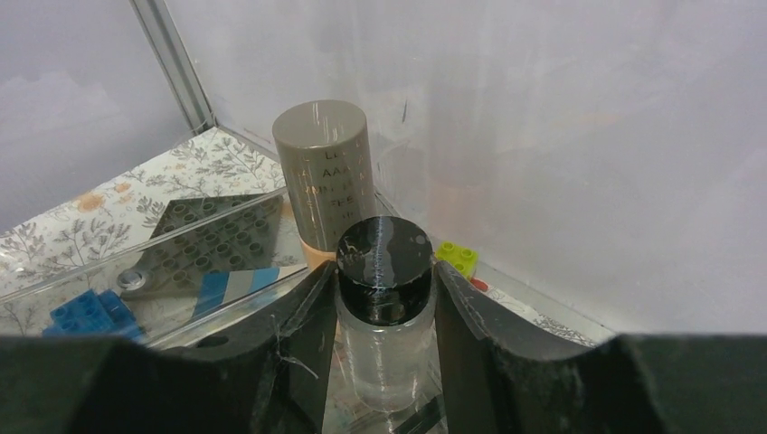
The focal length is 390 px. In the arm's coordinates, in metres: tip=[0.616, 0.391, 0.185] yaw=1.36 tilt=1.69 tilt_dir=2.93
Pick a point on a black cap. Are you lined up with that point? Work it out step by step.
Black cap: at (384, 244)
Spot straight below the gripper: (385, 269)
Gap right in the image: about 0.002 m
Gap up in the image: about -0.013 m, ignoring height (the point only appears above the landing spot because of the viewpoint)
Image right, in the arm's axes = (cos(yaw), sin(yaw)) = (cos(1.36), sin(1.36)) = (0.209, 0.978)
Image up, in the arm's axes = (-sin(yaw), cos(yaw)) = (-0.978, 0.209)
Move = gap right * image right + gap up * image up = 0.002 * (0.209, 0.978) + (-0.013) * (-0.978, 0.209) = (0.013, -0.001) m
Goal = tip + move = (0.616, 0.391) + (0.013, -0.001) = (0.629, 0.390) m
Distance to move = sqrt(0.013^2 + (-0.001)^2) = 0.013 m
Lined up (within 0.02 m)? 0.013 < 0.02, so yes
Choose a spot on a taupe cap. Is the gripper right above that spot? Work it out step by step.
Taupe cap: at (320, 128)
Spot straight below the gripper: (385, 269)
Gap right in the image: about -0.017 m
Gap up in the image: about 0.015 m
Image right, in the arm's axes = (cos(yaw), sin(yaw)) = (cos(1.36), sin(1.36)) = (0.209, 0.978)
Image up, in the arm's axes = (-sin(yaw), cos(yaw)) = (-0.978, 0.209)
Move = gap right * image right + gap up * image up = -0.017 * (0.209, 0.978) + 0.015 * (-0.978, 0.209) = (-0.018, -0.013) m
Goal = tip + move = (0.616, 0.391) + (-0.018, -0.013) = (0.598, 0.378) m
Distance to move = sqrt((-0.018)^2 + (-0.013)^2) = 0.022 m
Lined up (within 0.02 m)? 0.022 >= 0.02, so no
